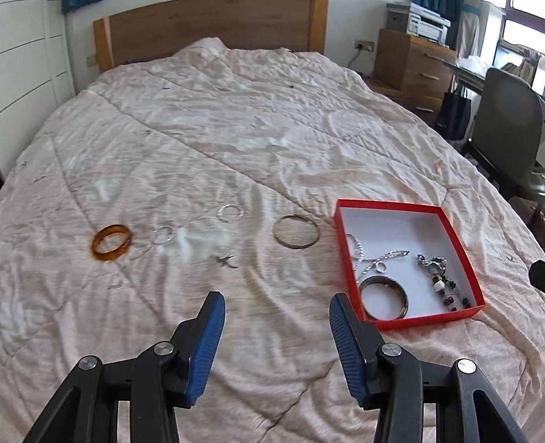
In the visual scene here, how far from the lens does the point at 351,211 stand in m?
0.419

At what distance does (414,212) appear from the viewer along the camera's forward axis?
418 mm

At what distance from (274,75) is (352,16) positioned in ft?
3.504

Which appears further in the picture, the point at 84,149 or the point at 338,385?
the point at 84,149

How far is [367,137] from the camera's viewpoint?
669mm

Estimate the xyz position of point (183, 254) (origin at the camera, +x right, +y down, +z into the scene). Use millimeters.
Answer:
(-127, 46, 361)

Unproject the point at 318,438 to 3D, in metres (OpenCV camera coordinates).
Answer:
(0.045, 0.216, 0.195)

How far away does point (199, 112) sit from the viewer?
0.756m

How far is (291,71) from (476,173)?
90.3 centimetres

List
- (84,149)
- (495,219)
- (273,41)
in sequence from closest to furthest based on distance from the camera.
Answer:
(495,219)
(84,149)
(273,41)

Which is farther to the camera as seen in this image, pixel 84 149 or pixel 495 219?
pixel 84 149

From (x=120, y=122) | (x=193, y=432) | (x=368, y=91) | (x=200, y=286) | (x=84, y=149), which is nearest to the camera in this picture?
(x=193, y=432)

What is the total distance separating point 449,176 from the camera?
0.530 m

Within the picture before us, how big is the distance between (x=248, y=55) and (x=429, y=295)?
4.477ft

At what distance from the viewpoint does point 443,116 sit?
142.1 centimetres

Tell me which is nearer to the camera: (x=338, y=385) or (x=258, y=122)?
(x=338, y=385)

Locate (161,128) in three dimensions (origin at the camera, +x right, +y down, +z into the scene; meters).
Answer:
(-0.311, -0.260, 0.660)

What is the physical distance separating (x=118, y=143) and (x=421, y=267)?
0.745 meters

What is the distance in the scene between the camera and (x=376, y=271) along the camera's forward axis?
1.167 feet

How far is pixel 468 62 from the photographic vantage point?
101.0cm

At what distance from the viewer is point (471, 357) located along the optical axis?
0.241 meters

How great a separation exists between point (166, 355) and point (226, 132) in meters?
0.634

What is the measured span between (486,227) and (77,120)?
4.277ft
